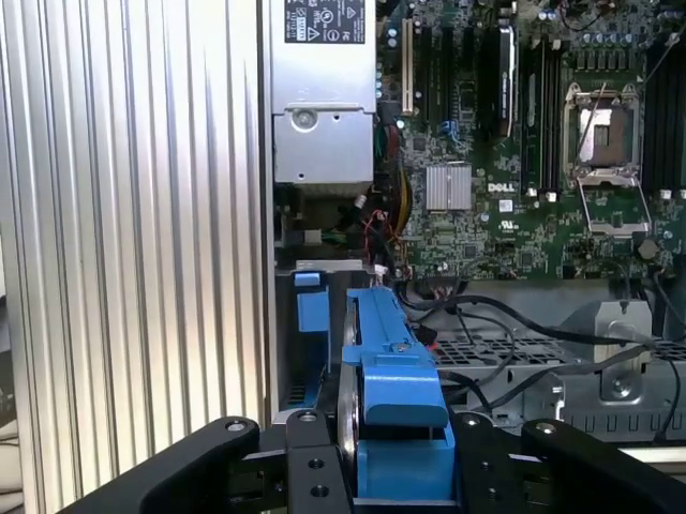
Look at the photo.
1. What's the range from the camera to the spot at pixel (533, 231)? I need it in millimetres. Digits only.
434
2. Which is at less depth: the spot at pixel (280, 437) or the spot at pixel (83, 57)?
spot at pixel (280, 437)
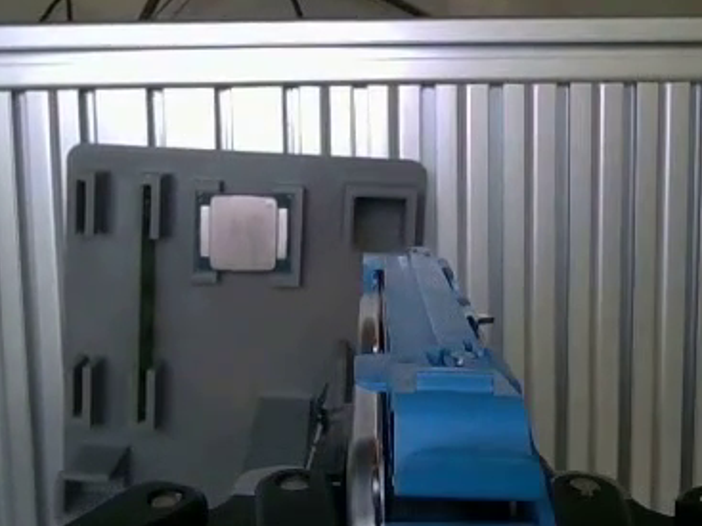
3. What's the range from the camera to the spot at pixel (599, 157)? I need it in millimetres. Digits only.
443
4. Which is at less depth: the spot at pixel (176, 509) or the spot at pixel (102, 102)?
spot at pixel (176, 509)
